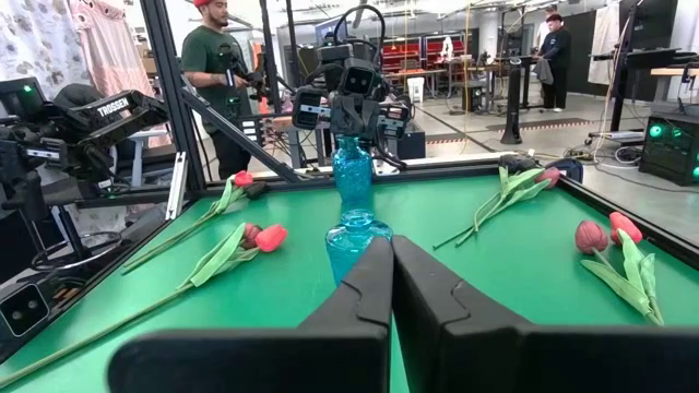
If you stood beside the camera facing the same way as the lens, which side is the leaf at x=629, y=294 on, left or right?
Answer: right
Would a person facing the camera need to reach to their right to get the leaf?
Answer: no
